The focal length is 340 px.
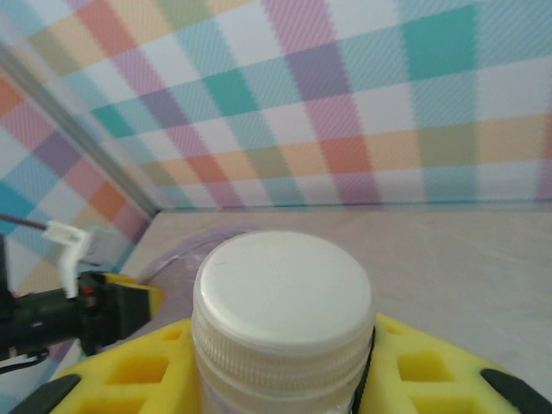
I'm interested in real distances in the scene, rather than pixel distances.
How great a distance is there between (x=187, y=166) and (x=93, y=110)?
0.251 m

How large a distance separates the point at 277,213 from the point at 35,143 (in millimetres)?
586

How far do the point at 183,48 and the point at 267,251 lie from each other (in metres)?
0.596

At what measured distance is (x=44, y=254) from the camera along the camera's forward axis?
0.793m

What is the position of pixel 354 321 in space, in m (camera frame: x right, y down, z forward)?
(0.016, 0.022, 0.066)

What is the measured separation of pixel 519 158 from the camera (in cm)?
53.9

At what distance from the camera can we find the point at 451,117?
524mm

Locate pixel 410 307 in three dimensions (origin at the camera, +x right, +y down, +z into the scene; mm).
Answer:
(222, 159, 538)

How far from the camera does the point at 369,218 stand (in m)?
0.688

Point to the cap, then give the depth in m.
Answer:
[283, 297], 0.071 m

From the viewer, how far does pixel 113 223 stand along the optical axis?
0.955 metres

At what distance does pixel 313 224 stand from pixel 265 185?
5.97 inches

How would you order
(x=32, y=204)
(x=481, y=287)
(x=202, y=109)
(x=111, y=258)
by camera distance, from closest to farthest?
(x=481, y=287), (x=202, y=109), (x=32, y=204), (x=111, y=258)

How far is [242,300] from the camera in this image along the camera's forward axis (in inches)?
2.75

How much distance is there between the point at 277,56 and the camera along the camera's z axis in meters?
0.540

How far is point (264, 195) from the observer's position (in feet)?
2.728

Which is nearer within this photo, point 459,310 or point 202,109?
point 459,310

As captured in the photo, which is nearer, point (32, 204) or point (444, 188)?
point (444, 188)
